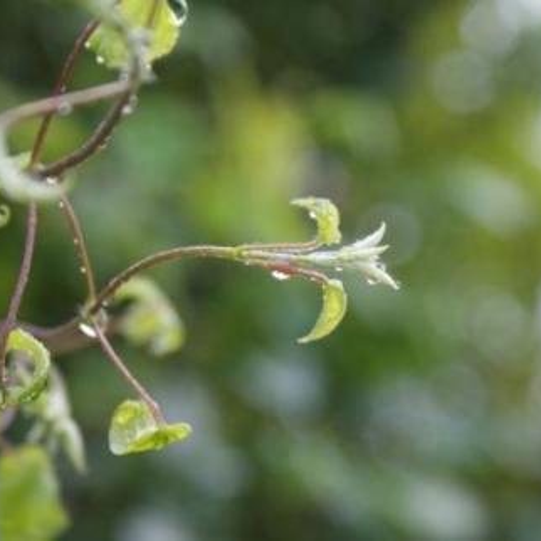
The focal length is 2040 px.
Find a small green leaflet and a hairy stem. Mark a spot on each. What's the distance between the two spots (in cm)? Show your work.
Small green leaflet: at (141, 429), depth ≈ 39.4 cm
Hairy stem: at (15, 298), depth ≈ 36.6 cm
Gap across the image ≈ 3.3 cm
Depth gap = 39.4 − 36.6 = 2.8 cm
Total distance = √(gap across the image² + depth gap²) = √(3.3² + 2.8²) = 4.3 cm
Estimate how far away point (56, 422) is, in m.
0.488
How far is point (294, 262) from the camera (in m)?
0.370
